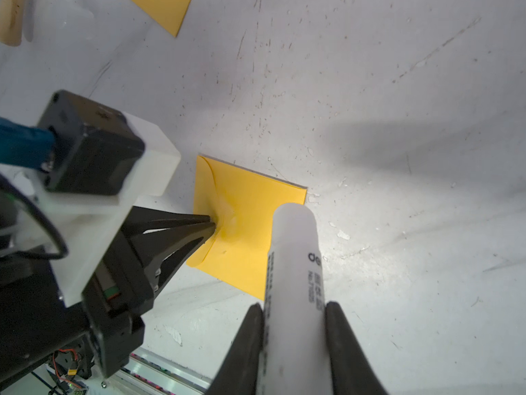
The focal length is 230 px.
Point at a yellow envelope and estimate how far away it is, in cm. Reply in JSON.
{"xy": [238, 196], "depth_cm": 21.1}
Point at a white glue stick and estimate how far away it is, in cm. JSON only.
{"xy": [294, 358], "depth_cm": 6.8}
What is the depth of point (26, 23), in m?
0.28
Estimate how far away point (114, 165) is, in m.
0.10
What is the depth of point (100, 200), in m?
0.10
